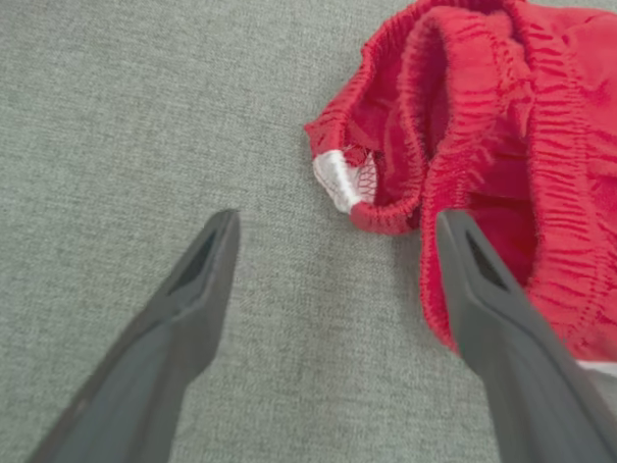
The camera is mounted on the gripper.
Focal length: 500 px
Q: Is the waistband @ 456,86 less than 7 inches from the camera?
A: Yes.
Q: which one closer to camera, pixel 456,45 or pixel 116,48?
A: It looks like pixel 456,45 is nearer.
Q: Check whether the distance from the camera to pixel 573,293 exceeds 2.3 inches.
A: Yes.
